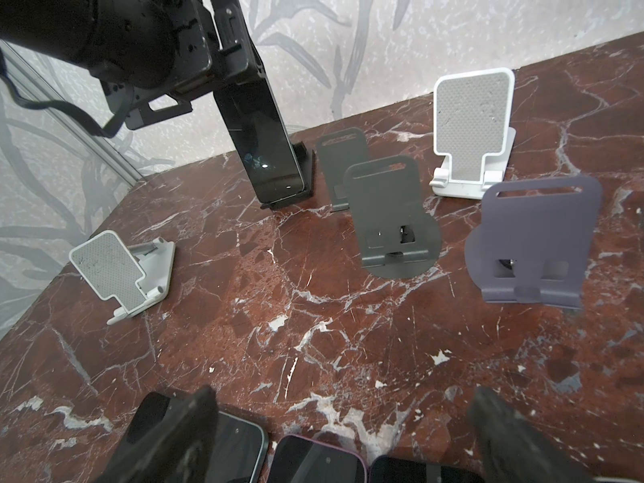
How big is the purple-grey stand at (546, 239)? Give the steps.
Real size ≈ 9.8 cm
Edges: (469, 234), (590, 243)
Size in the image = √((590 - 469)² + (243 - 234)²) = 121 px
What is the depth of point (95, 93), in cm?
58.7
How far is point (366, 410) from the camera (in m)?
0.203
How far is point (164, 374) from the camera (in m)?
0.291
